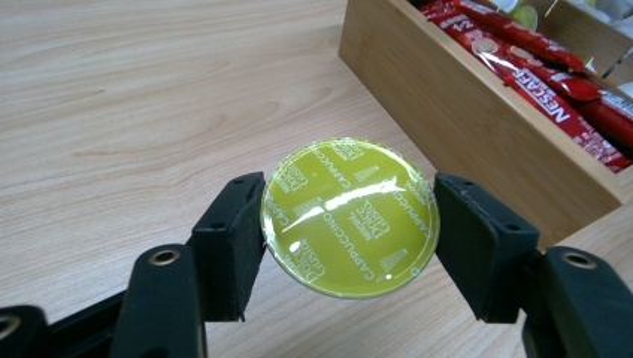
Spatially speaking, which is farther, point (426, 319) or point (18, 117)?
point (18, 117)

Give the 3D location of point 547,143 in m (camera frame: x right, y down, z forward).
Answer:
(0.114, -0.017, 0.158)

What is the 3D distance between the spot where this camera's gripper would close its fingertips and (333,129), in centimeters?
14.3

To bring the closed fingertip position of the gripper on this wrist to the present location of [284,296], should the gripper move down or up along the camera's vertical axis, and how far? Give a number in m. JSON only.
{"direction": "down", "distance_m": 0.056}

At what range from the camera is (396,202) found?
3.32 inches

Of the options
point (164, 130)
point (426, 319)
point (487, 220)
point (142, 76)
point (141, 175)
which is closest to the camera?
point (487, 220)

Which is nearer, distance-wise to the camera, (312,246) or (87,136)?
(312,246)

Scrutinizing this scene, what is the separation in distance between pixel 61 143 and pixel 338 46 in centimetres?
23.8

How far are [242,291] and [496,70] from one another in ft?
0.615

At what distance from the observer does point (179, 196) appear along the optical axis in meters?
0.199

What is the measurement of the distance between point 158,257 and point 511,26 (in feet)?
0.809

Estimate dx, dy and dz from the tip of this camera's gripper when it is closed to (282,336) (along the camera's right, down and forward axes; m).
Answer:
(-0.027, 0.072, 0.048)

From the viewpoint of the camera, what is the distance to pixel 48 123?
0.218 meters

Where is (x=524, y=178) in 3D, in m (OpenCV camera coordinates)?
(0.114, 0.000, 0.175)

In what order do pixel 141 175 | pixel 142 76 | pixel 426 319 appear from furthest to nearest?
pixel 142 76, pixel 141 175, pixel 426 319

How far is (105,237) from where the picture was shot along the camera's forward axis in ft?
0.584

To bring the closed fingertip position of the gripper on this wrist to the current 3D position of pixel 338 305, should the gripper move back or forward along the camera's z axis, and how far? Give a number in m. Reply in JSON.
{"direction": "forward", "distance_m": 0.060}

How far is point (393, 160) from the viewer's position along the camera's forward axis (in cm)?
9.0

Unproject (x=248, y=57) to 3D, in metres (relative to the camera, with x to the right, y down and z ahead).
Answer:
(-0.059, -0.107, 0.285)

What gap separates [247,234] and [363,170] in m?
0.035

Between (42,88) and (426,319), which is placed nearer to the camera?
(426,319)

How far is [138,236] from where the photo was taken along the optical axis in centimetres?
18.1

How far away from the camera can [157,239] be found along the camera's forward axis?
181 millimetres

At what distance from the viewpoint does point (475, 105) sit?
0.616 ft

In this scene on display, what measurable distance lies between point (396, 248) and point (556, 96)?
16.1cm

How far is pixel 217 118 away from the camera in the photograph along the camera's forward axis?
0.783 feet
